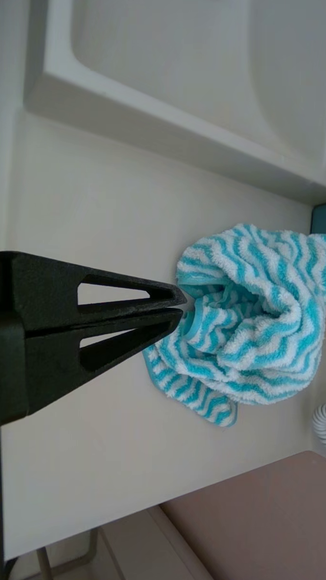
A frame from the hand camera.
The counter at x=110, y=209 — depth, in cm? ~29.8 cm
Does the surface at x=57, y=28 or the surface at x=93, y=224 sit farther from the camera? the surface at x=93, y=224
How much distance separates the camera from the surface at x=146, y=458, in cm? ~33.0 cm
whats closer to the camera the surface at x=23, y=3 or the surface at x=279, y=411 the surface at x=23, y=3
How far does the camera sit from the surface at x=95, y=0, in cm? ~32.2 cm
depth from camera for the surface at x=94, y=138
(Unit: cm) ~28.7 cm
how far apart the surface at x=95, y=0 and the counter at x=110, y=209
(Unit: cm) ~22.9 cm
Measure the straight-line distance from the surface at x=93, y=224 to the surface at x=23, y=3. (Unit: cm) ~18.3 cm
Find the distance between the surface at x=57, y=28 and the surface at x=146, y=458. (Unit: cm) ~38.4 cm
